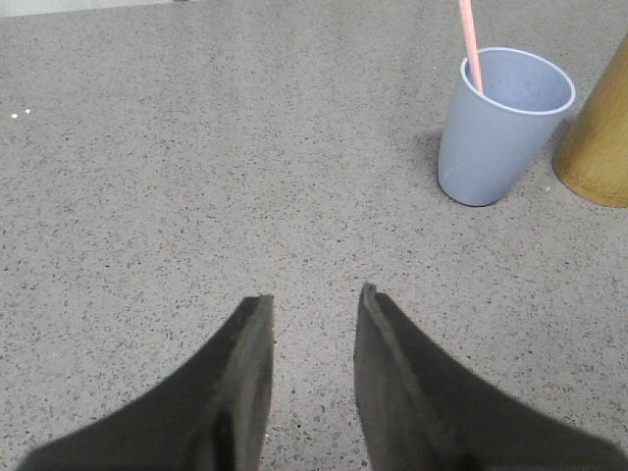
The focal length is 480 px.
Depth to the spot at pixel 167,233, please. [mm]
Approximately 356 millimeters
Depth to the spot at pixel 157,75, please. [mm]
Approximately 480 millimeters
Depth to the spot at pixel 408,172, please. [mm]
Approximately 417 millimeters
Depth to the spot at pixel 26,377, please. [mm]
Approximately 282 millimeters
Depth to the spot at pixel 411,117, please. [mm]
Approximately 468 millimeters
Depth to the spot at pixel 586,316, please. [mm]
Approximately 337 millimeters
